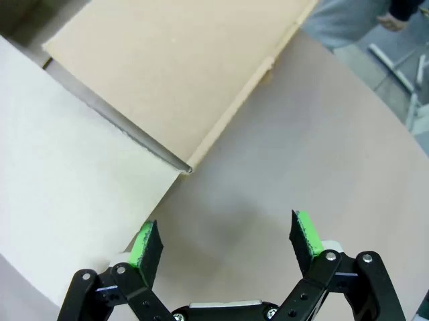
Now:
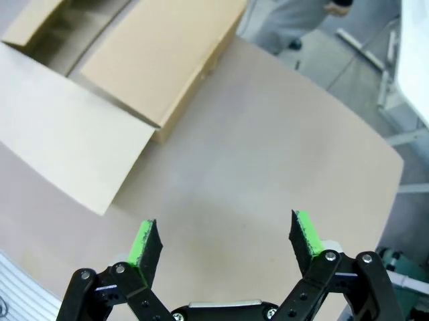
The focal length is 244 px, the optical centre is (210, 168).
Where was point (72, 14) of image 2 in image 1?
out of view
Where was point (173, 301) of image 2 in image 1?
out of view
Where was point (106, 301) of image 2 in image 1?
on the gripper
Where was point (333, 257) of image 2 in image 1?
on the gripper
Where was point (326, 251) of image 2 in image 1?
on the gripper
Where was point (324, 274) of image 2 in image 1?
on the gripper
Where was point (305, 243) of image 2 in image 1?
on the gripper
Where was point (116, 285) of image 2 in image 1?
on the gripper
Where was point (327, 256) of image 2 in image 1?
on the gripper
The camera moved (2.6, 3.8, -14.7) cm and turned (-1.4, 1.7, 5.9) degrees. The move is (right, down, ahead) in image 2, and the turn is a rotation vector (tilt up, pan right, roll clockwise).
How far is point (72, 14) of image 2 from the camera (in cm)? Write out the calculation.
Same point in image 1: out of view, so can't triangulate
Estimated depth ≈ 45.5 cm
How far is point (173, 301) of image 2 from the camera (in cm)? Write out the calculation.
Same point in image 1: out of view, so can't triangulate
Estimated depth ≈ 36.4 cm
